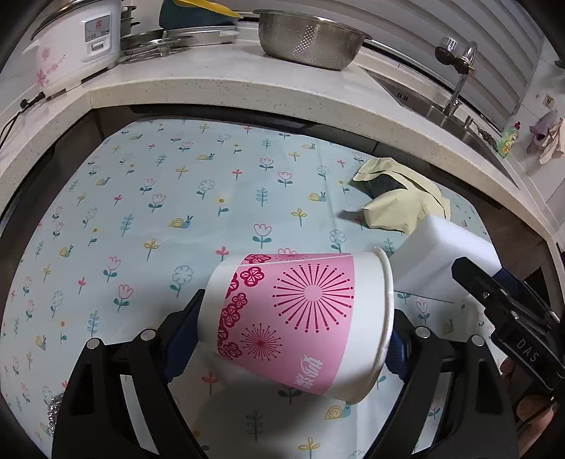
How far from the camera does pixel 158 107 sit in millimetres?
254

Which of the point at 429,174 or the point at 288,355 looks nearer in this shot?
the point at 288,355

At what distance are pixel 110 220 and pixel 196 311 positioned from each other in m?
0.153

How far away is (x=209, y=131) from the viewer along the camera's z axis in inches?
10.52

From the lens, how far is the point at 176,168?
21.6 cm

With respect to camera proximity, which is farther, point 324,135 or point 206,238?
point 324,135

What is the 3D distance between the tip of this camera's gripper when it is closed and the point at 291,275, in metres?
0.038

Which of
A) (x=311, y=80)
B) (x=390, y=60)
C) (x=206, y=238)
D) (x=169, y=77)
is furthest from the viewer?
(x=390, y=60)

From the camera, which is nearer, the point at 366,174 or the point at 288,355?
the point at 288,355

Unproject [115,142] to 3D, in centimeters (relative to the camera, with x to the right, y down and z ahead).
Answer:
(-25.3, -13.1, 23.5)

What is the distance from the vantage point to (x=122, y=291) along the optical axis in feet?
0.426

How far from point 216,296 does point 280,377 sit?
1.90 inches

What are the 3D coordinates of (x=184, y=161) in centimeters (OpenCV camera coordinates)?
(-11.4, -7.8, 22.4)

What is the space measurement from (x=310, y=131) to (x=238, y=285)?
258 mm

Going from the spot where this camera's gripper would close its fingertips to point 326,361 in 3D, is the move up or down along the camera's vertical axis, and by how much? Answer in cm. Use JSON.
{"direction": "down", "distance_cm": 1.8}

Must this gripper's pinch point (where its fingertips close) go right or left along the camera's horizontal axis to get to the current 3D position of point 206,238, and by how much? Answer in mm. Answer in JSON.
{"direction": "left", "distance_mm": 63}

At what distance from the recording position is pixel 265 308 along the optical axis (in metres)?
0.087

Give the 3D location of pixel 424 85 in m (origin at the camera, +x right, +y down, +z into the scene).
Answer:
(0.569, -0.578, 0.591)

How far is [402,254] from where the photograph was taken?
15.9 centimetres

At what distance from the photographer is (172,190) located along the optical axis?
197mm

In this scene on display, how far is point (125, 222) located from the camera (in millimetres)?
166

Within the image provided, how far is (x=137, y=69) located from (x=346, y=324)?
0.486 meters

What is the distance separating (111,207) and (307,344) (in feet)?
0.718

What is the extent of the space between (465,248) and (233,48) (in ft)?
1.990

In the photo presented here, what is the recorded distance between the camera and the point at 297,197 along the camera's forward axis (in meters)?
0.216

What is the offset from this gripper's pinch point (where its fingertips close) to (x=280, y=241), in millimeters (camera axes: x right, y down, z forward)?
(-2, -25, 52)

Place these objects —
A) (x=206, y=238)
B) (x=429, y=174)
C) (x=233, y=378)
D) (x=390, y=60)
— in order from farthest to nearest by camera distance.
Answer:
(x=390, y=60) > (x=429, y=174) > (x=206, y=238) > (x=233, y=378)
